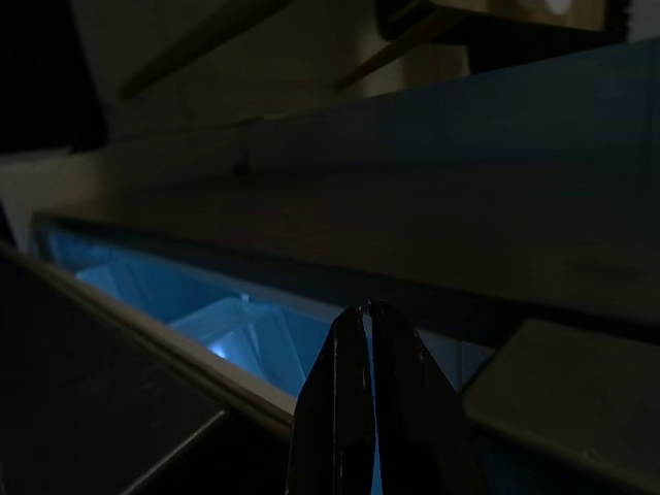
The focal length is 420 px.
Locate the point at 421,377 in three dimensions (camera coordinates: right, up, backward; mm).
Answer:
(17, -24, -77)

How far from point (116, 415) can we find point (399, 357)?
0.432 ft

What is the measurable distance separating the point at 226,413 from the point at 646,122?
0.59 m

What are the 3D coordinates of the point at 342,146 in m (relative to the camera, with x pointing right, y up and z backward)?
(0.024, 0.202, -0.844)

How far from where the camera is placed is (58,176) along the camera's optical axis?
2.657ft

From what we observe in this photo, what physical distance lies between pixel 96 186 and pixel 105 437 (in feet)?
2.75

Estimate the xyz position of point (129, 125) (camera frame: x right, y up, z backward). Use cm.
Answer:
(-44.0, 26.4, -89.7)

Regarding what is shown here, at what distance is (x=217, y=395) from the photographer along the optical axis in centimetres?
15.9

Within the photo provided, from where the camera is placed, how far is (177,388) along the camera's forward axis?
16.7 centimetres

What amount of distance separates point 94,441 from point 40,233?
73.1 centimetres

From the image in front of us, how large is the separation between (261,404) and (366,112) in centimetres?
71.9

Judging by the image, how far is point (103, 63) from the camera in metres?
0.85

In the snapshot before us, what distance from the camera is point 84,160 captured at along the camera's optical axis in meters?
0.84

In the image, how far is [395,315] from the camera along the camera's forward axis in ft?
0.32

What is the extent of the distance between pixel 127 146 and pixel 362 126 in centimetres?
51.3

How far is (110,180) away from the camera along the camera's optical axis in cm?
87.6

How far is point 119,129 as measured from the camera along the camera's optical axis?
0.88 m

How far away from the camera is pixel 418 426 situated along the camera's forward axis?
0.07 m
